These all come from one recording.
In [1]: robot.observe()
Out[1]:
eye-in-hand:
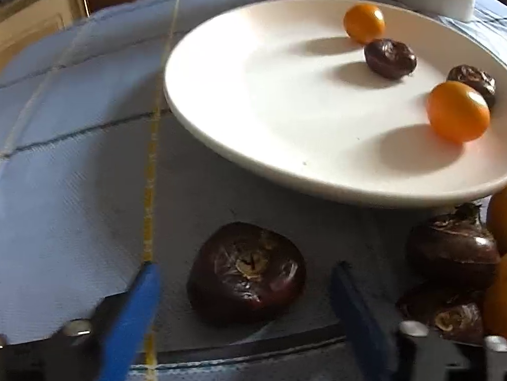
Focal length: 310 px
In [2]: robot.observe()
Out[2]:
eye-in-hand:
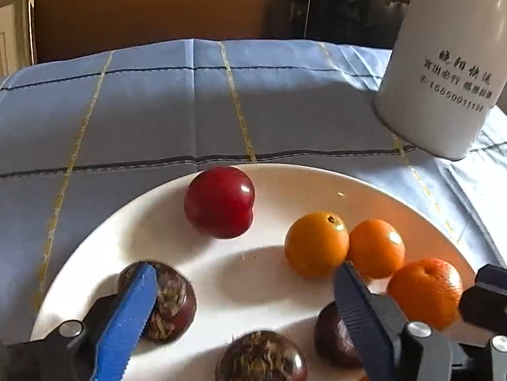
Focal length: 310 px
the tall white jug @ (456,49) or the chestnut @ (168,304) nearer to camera chestnut
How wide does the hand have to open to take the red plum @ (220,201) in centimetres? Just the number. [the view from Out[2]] 3.8
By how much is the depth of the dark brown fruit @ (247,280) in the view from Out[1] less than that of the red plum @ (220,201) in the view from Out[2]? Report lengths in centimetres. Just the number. 5.1
